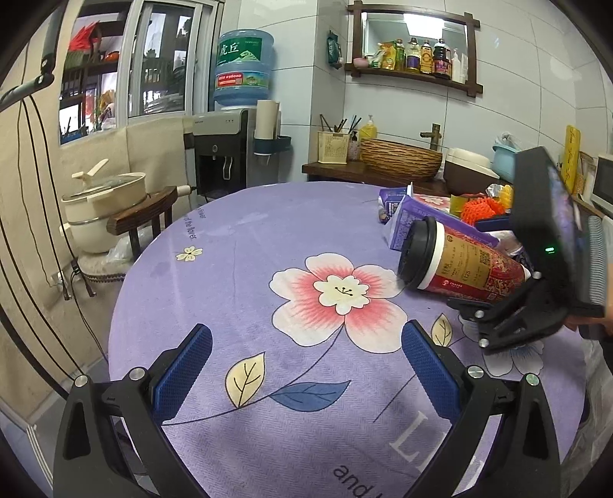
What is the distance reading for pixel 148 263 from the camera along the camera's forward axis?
10.91 inches

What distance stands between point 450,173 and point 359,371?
2.719 feet

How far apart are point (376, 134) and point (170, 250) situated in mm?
1220

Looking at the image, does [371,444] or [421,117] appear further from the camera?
[421,117]

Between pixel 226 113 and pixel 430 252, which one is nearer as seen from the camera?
pixel 430 252

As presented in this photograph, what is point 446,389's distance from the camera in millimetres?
63

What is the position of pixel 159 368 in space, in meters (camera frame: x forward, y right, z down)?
(0.069, -0.056, 0.042)

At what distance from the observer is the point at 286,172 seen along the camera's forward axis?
1103 millimetres

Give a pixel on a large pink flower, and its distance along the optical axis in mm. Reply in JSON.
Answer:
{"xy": [340, 295], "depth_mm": 254}

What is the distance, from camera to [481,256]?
206 mm

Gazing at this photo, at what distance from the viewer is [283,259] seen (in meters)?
0.306

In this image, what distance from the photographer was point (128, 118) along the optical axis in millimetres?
623

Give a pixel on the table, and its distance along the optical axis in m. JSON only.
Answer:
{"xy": [238, 290], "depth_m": 0.249}

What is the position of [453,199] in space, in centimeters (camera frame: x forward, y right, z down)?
(33.9, 25.1, -9.9)

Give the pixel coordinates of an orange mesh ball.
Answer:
[478, 208]

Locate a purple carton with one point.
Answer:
(408,216)

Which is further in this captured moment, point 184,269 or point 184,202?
point 184,202

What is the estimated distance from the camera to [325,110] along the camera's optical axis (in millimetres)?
1000

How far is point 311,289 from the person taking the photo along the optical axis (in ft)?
0.857

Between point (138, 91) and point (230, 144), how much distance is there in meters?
0.540

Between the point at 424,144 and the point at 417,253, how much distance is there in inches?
45.67
